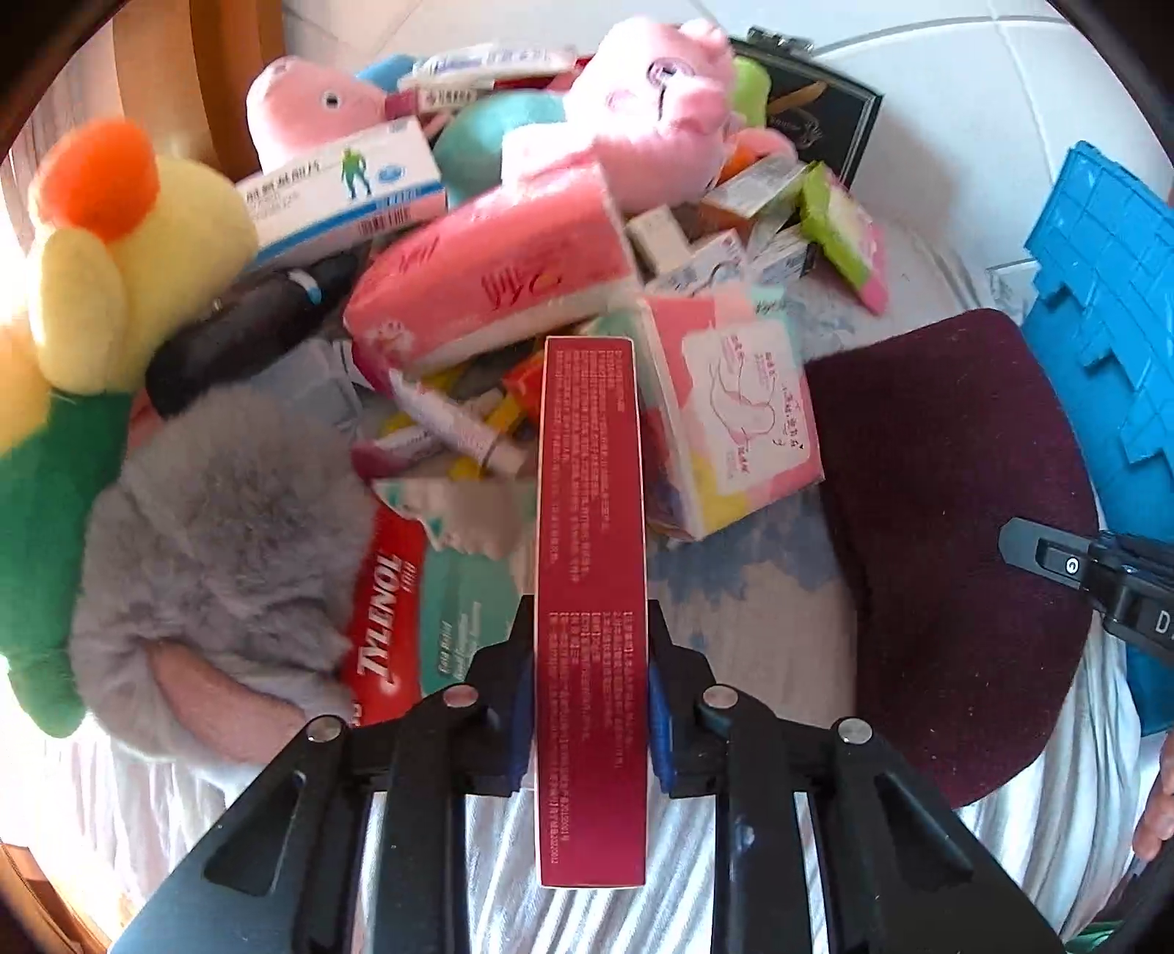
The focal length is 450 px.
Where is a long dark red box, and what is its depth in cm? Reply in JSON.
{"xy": [593, 588], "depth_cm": 10.0}
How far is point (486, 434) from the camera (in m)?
0.15
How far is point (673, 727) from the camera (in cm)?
7.4
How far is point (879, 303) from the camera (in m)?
0.31
